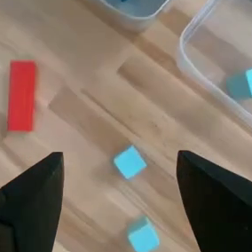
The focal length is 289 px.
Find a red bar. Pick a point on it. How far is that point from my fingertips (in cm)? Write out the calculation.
Where the fingertips would meet: pixel (125, 163), depth ≈ 10.9 cm
Red bar: pixel (21, 94), depth ≈ 37.5 cm
Ahead = object depth − fingertip depth = 37.5 − 10.9 = 26.6 cm
Right of the fingertips ≈ -10.9 cm
Down from the fingertips ≈ -4.4 cm
Total distance = √(ahead² + right² + down²) = √(26.6² + (-10.9)² + (-4.4)²) = 29.1 cm
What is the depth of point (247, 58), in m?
0.37
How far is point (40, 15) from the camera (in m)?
0.39
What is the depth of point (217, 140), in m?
0.37
